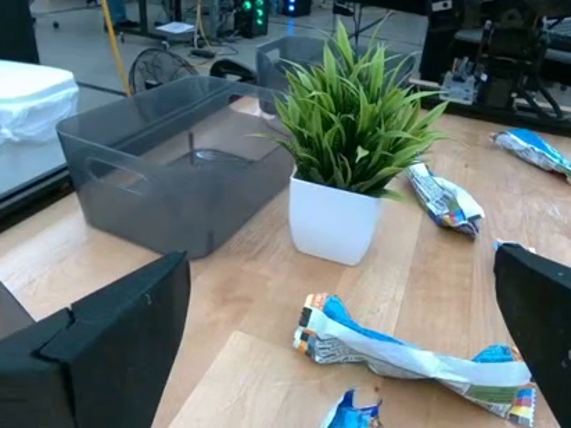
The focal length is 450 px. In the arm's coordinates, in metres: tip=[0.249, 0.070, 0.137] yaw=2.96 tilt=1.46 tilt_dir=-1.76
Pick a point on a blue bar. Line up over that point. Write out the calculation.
Blue bar: at (413, 353)
Spot straight below the gripper: below the image
Offset right in the image ≈ 0.062 m
Offset up in the image ≈ 0.082 m
Image right, in the arm's axes = (cos(yaw), sin(yaw)) = (cos(2.96), sin(2.96)) = (-0.984, 0.181)
Image up, in the arm's axes = (-sin(yaw), cos(yaw)) = (-0.181, -0.984)
Move = offset right × image right + offset up × image up = 0.062 × (-0.984, 0.181) + 0.082 × (-0.181, -0.984) = (-0.076, -0.069) m
New position = tip + move = (0.249, 0.070) + (-0.076, -0.069) = (0.173, 0.001) m
Length of the move = √((-0.076)² + (-0.069)²) = 0.103 m
Already lined up (within 0.02 m)? 0.103 ≥ 0.02, so no
